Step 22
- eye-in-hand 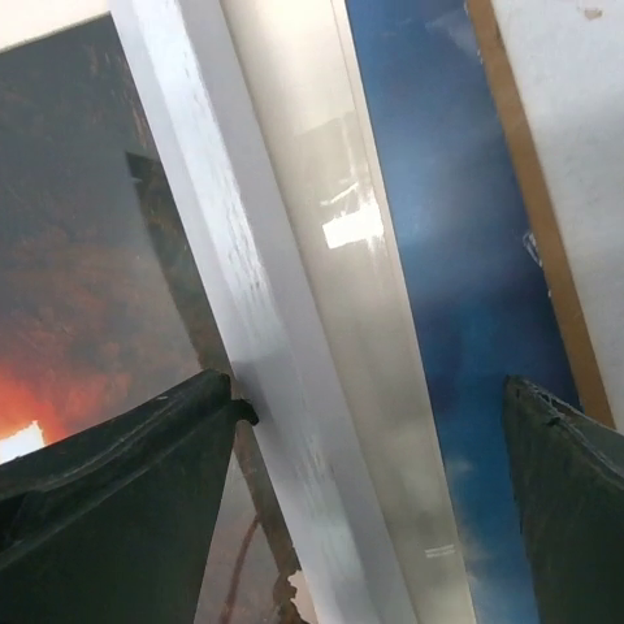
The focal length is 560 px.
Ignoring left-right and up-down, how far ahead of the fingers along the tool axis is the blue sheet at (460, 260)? around 26 millimetres
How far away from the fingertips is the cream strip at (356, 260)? around 34 millimetres
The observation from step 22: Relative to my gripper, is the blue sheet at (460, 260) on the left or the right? right
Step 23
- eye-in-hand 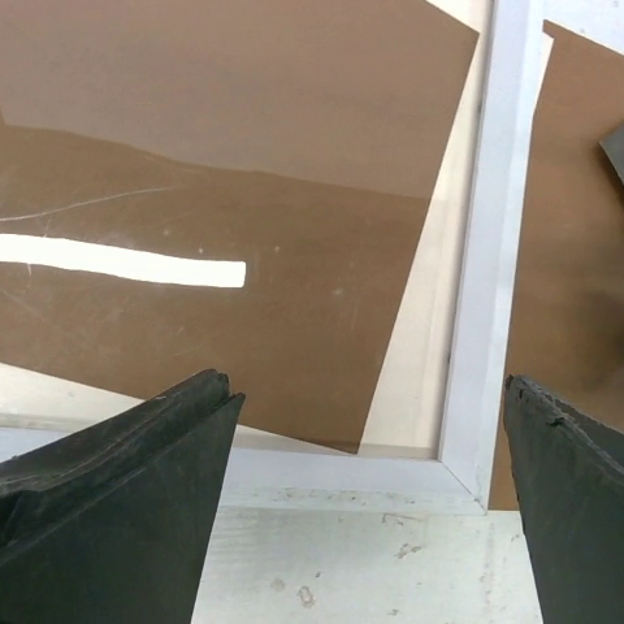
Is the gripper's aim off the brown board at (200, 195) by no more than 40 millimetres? no
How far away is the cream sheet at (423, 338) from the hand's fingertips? around 167 millimetres
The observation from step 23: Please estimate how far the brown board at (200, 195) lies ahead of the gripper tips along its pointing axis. around 134 millimetres
